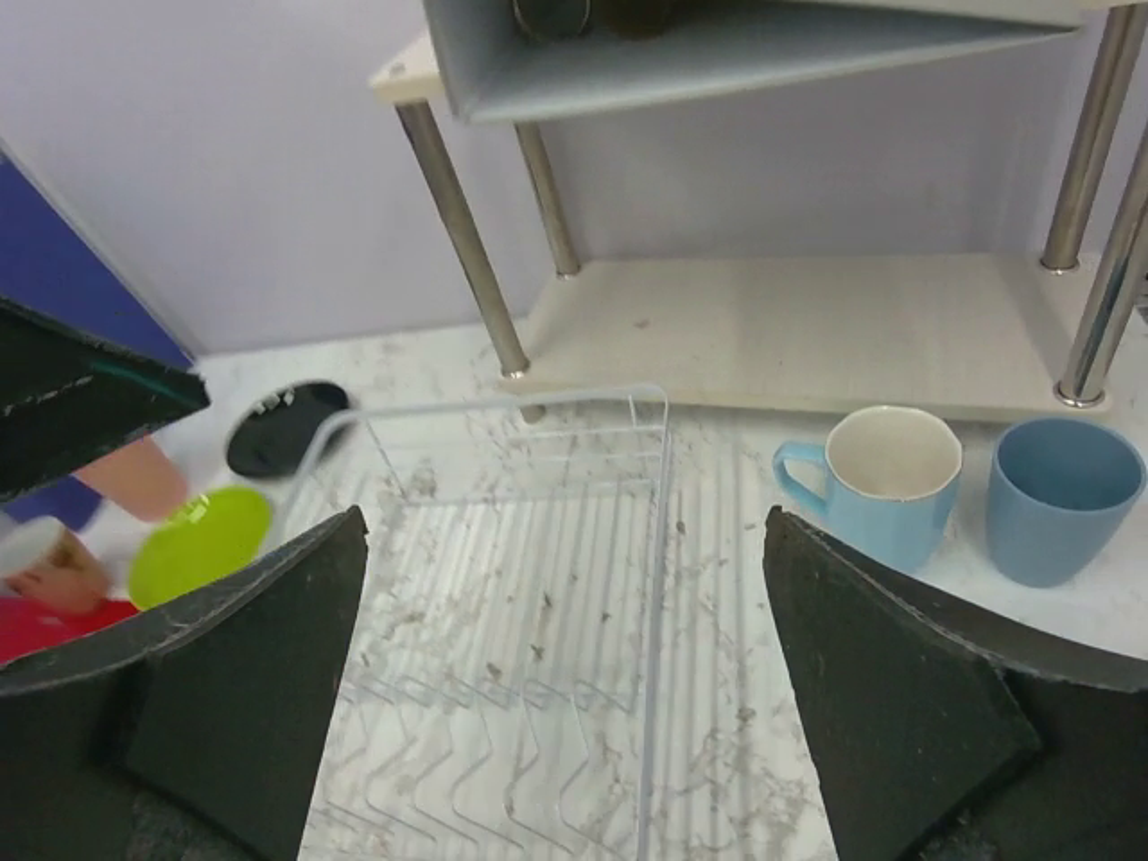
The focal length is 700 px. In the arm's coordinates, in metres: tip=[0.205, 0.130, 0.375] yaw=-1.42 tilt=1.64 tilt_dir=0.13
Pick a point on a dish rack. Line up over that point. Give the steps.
Dish rack: pixel (492, 730)
Where the gripper would land: below the picture
Offset right in the picture ≈ -0.153 m
Offset up in the picture ≈ 0.114 m
Picture right, in the arm's axes = (cos(yaw), sin(yaw)) = (cos(-1.42), sin(-1.42)) = (0.150, -0.989)
Picture up, in the arm's axes = (-sin(yaw), cos(yaw)) = (0.989, 0.150)
Move = offset right × picture right + offset up × picture up = -0.153 × (0.150, -0.989) + 0.114 × (0.989, 0.150) = (0.090, 0.168) m
New position = tip + move = (0.205, 0.130) + (0.090, 0.168) = (0.295, 0.298) m
Length of the move = √(0.090² + 0.168²) = 0.191 m
Already lined up (within 0.02 m)? 0.191 ≥ 0.02, so no
